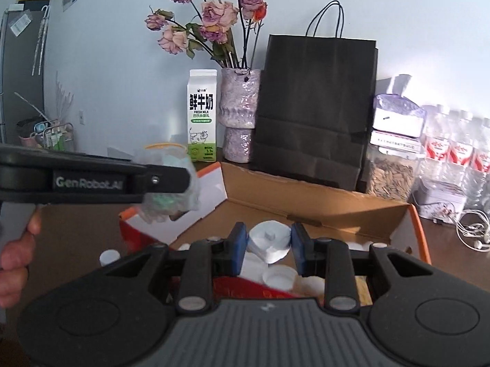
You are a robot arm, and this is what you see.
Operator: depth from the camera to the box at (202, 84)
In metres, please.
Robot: 0.584 m
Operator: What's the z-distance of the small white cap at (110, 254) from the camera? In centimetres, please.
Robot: 27.0 cm
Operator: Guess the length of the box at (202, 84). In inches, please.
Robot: 9.2 in
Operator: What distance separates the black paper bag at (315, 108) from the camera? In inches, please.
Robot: 21.1 in
